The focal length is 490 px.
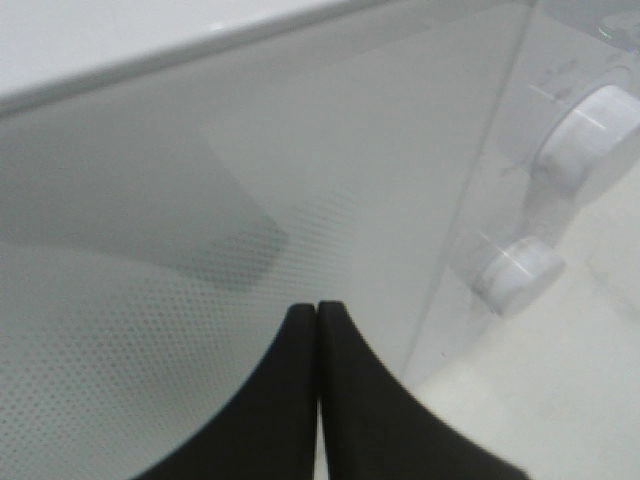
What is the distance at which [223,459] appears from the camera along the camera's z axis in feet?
0.204

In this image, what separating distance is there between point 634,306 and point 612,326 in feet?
0.085

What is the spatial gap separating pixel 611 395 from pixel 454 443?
0.295 meters

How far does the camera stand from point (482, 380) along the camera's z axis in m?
0.307

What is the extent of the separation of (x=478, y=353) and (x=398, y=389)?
261 mm

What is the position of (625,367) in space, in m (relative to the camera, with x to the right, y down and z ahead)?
(0.192, 0.093, 0.311)

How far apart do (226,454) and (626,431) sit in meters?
0.306

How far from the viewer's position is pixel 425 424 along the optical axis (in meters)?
0.070

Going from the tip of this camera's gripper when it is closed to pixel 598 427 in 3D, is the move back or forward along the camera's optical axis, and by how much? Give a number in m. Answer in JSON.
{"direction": "forward", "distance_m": 0.167}

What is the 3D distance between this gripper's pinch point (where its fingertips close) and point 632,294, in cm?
31.5

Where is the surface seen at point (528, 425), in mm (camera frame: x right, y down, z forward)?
(122, 120, 289)

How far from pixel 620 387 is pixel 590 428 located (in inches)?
1.43

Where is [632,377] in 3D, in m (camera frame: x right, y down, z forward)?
(0.194, 0.098, 0.307)

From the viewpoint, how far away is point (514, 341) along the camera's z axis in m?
0.325

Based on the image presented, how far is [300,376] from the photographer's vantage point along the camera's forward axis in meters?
0.086

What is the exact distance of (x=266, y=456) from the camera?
0.062m

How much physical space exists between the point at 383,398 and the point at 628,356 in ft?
1.015

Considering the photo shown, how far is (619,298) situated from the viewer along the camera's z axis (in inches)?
13.58

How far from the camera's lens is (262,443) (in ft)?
0.217

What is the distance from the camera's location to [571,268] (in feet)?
1.193

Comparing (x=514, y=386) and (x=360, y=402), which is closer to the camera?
(x=360, y=402)

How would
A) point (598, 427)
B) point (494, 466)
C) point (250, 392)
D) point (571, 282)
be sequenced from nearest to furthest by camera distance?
1. point (494, 466)
2. point (250, 392)
3. point (598, 427)
4. point (571, 282)

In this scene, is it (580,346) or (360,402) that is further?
(580,346)

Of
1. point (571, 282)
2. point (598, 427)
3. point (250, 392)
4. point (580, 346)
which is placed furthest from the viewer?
point (571, 282)

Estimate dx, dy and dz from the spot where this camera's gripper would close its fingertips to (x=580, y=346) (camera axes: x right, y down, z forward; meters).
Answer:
(0.170, 0.051, 0.201)

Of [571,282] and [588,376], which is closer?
[588,376]
